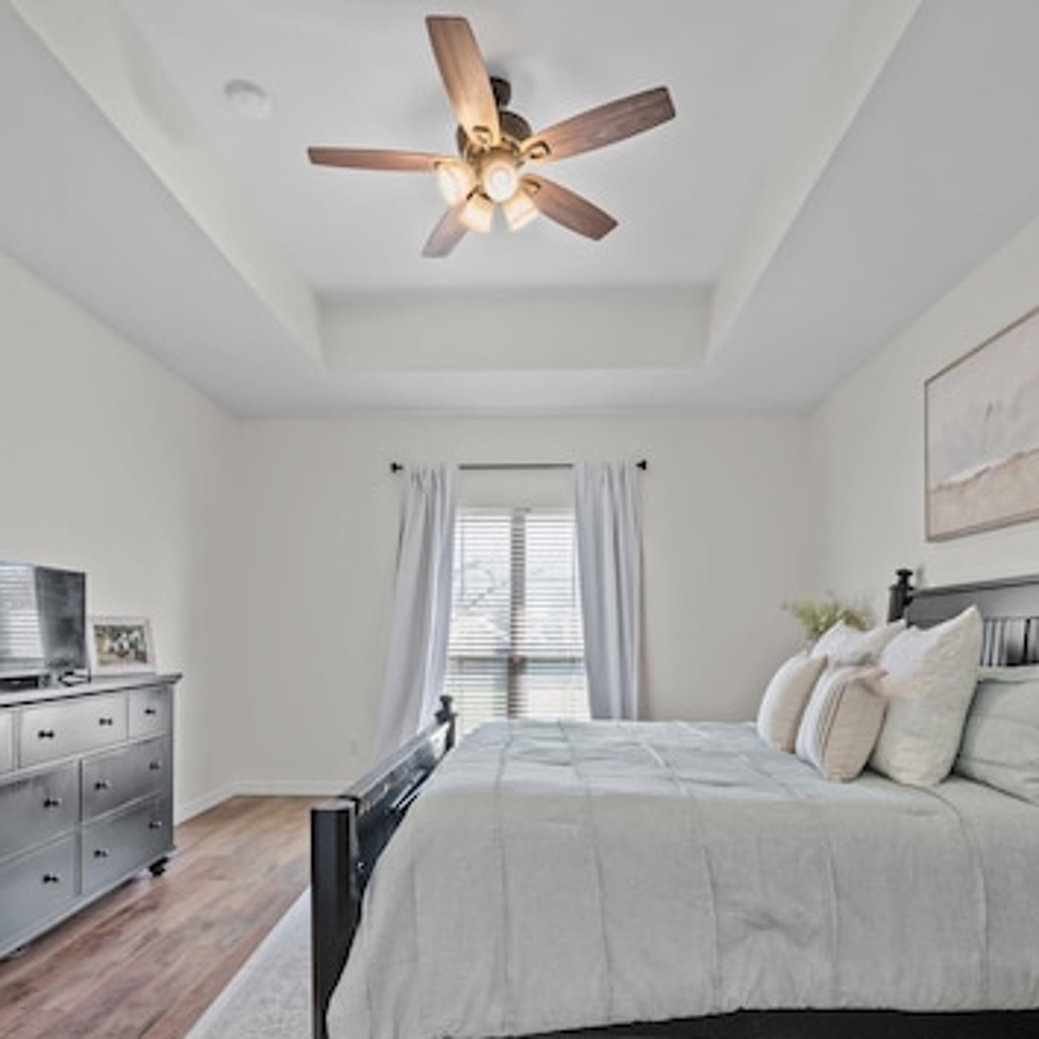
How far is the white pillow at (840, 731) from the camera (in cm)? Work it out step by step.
Edge pixels: (866, 666), (825, 779)
Physical span ≈ 36.0 cm
Span in pixels = sqrt((866 - 825)^2 + (779 - 666)^2) = 120 px
Focal length ≈ 750 px
Distance = focal length * physical span / span in pixels = 750 * 36.0 / 120 = 225.0 cm
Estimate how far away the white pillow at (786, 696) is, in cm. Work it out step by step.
Edge pixels: (806, 652), (769, 746)
Physical span ≈ 37.5 cm
Span in pixels = sqrt((806 - 769)^2 + (746 - 652)^2) = 101 px
Distance = focal length * physical span / span in pixels = 750 * 37.5 / 101 = 278.5 cm
